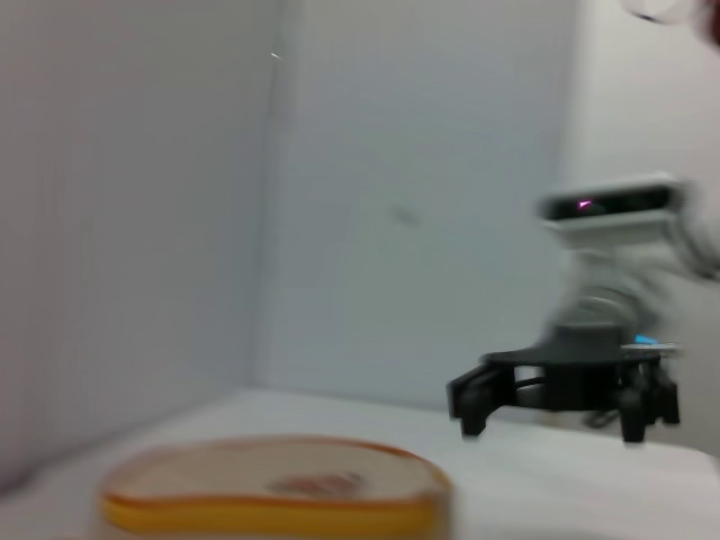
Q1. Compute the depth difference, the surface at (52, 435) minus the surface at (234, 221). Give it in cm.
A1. Approximately -23.7 cm.

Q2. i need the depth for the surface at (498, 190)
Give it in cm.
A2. Approximately 90.9 cm.

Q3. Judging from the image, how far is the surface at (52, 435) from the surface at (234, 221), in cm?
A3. Approximately 34.3 cm.

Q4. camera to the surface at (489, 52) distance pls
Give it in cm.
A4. Approximately 90.4 cm.

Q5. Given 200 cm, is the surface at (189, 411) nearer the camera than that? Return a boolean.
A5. True

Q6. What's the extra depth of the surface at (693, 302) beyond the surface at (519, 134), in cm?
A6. Approximately 64.1 cm.

